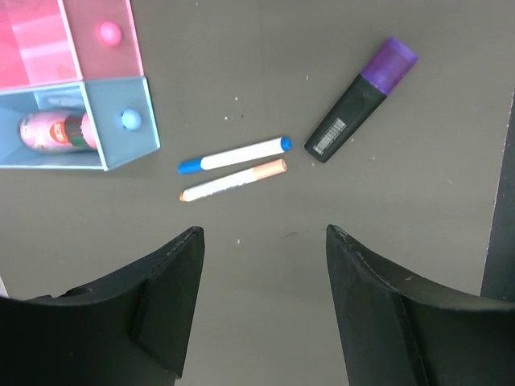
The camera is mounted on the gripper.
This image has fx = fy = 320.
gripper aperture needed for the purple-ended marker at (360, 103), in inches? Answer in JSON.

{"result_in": 1.0}

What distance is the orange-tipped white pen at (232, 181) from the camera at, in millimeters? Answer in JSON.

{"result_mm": 311}

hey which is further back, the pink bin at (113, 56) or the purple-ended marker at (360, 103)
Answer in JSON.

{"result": "pink bin"}

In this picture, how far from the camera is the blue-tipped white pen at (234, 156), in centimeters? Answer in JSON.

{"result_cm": 30.2}

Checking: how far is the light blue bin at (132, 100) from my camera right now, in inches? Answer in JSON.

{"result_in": 11.8}

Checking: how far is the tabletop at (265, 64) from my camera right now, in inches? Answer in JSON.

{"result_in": 10.6}

